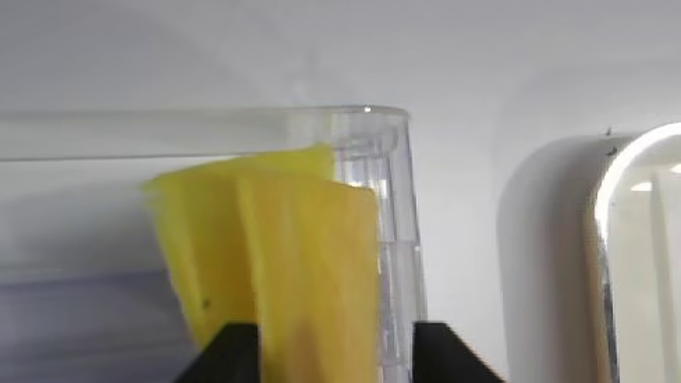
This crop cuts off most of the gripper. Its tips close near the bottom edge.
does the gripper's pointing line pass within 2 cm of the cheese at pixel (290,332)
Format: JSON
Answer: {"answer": true}
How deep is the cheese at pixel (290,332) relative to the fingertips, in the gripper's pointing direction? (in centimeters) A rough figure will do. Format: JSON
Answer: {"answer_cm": 1}
